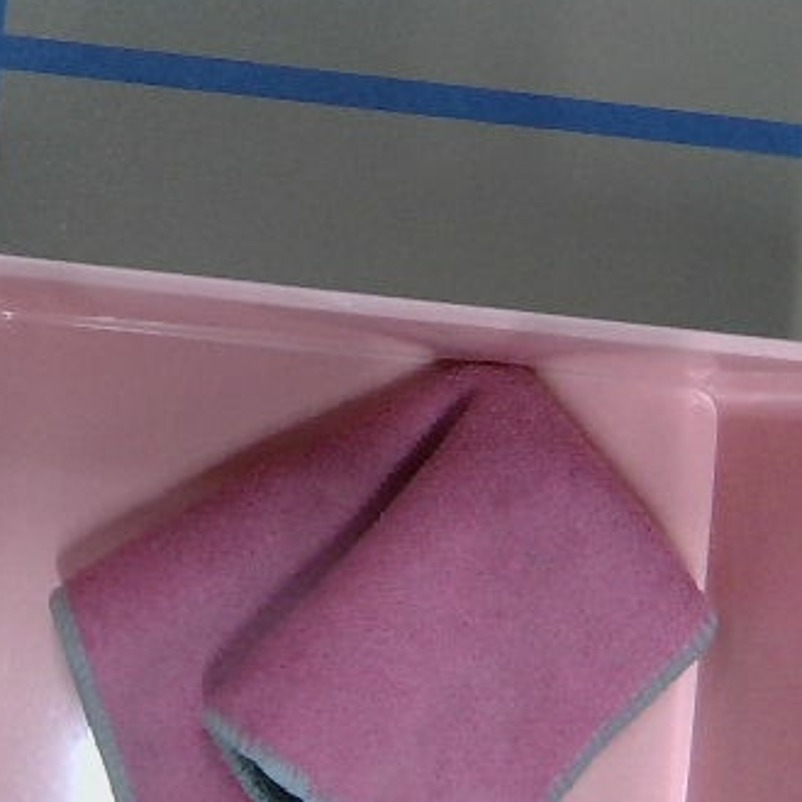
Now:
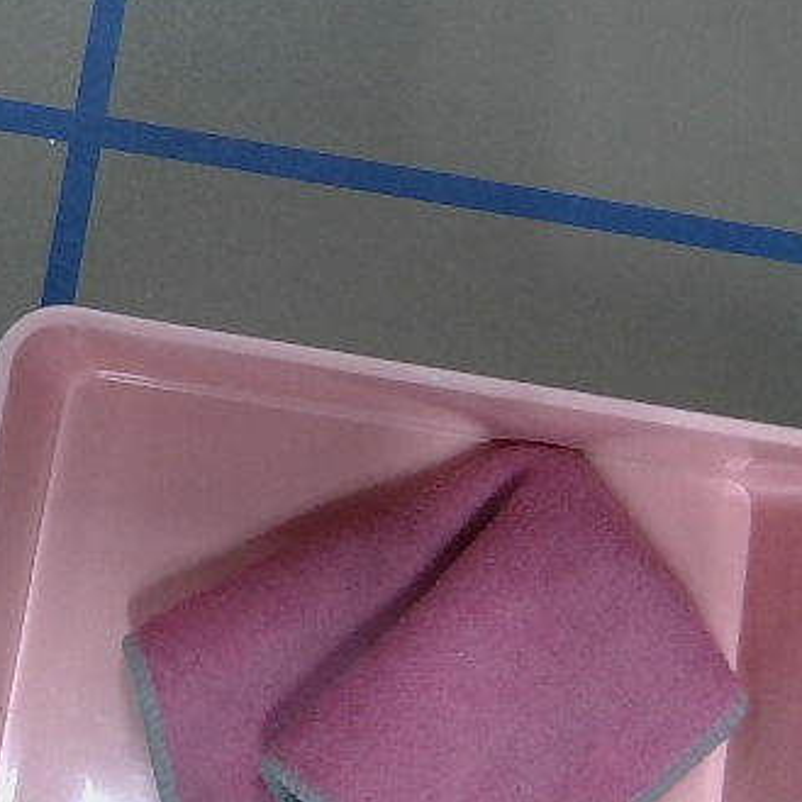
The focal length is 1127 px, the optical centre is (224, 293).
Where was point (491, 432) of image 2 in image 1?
[435, 354]
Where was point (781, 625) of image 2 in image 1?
[750, 540]
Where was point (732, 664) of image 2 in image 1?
[700, 582]
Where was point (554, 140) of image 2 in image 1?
[494, 33]
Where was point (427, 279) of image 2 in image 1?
[363, 192]
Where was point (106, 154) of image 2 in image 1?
[4, 76]
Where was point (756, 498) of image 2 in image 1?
[723, 406]
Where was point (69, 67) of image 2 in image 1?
out of view
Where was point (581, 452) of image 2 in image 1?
[532, 369]
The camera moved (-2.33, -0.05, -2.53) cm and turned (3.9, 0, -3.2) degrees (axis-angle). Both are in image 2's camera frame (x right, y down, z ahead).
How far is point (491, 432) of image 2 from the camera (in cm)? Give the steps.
Same point in image 1: (435, 354)
Lens distortion: small
With the camera's turn undone = (435, 354) rotated by (-3.9, 0, 3.2) degrees = (430, 443)
Disparity in x = 430 - 491 = -61 px
Pixels from centre = 430 - 224 = 206 px
Depth = (focal length · move right - pixels from centre · move ahead) / disparity = (1127 · (-2.33) - 206 · (-2.53)) / (-61) = (-2625.91 - (-521.18)) / (-61) = -2104.73 / (-61) = 34.5 cm
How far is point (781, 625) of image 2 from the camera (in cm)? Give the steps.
Same point in image 1: (750, 540)
Lens distortion: small
With the camera's turn undone = (750, 540) rotated by (-3.9, 0, 3.2) degrees = (743, 651)
Disparity in x = 743 - 781 = -38 px
Pixels from centre = 743 - 224 = 519 px
Depth = (focal length · move right - pixels from centre · move ahead) / disparity = (1127 · (-2.33) - 519 · (-2.53)) / (-38) = (-2625.91 - (-1313.07)) / (-38) = -1312.84 / (-38) = 34.5 cm
